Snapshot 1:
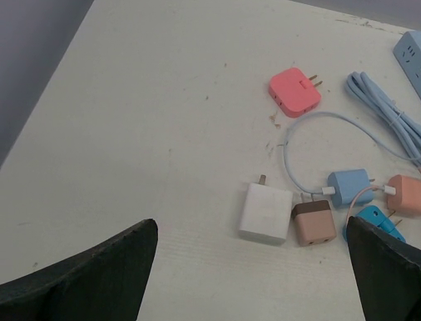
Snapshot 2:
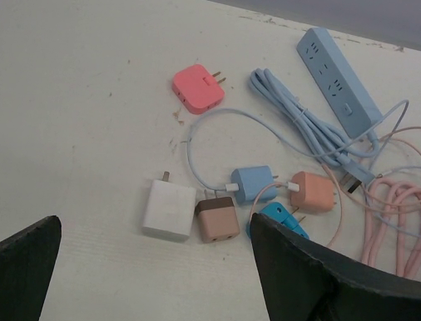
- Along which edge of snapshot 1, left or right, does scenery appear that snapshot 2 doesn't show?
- left
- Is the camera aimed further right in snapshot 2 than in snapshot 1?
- yes
